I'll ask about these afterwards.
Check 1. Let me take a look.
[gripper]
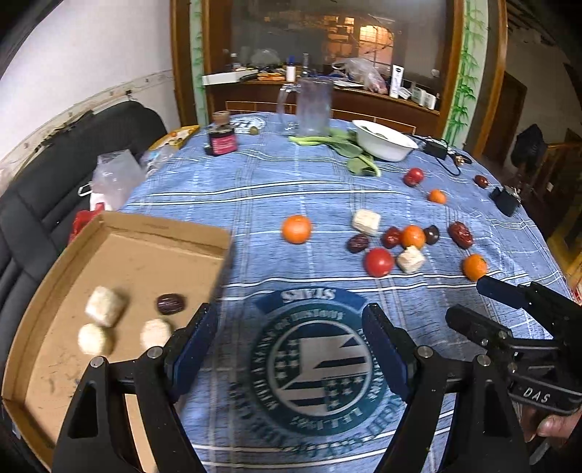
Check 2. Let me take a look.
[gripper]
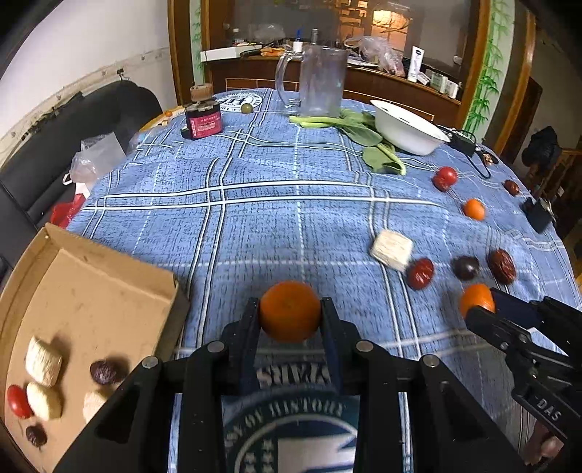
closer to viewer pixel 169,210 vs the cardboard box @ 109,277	the cardboard box @ 109,277
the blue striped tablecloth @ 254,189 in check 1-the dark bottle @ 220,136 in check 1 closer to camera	the blue striped tablecloth
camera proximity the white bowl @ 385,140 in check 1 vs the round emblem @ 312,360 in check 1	the round emblem
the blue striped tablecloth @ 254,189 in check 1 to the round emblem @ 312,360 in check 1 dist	228 millimeters
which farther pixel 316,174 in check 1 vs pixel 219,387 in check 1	pixel 316,174 in check 1
